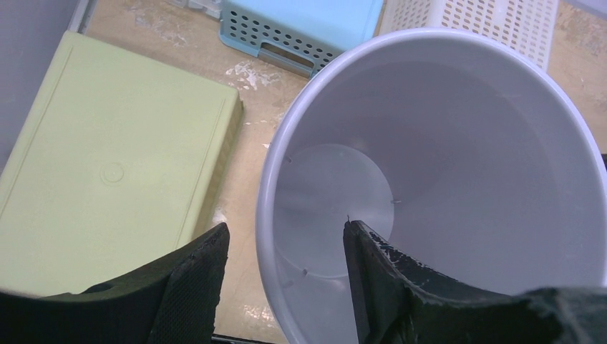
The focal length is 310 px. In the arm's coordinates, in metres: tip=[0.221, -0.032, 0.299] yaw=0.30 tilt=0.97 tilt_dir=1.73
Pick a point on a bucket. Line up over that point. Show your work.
Bucket: at (435, 146)
Going straight down, the gripper lands at: (262, 218)
Gap right in the picture: about 0.180 m
Gap up in the picture: about 0.079 m
Picture right, in the arm's axes = (cos(yaw), sin(yaw)) = (cos(0.30), sin(0.30)) = (0.955, 0.296)
Picture up, in the arm's axes = (-sin(yaw), cos(yaw)) = (-0.296, 0.955)
Move = gap right * picture right + gap up * picture up = 0.180 * (0.955, 0.296) + 0.079 * (-0.296, 0.955) = (0.149, 0.129) m
Target = tip + move = (0.221, -0.032) + (0.149, 0.129) = (0.370, 0.097) m
Length of the move = sqrt(0.149^2 + 0.129^2) = 0.197 m
Lined up before the move (within 0.02 m)? 0.197 >= 0.02, so no
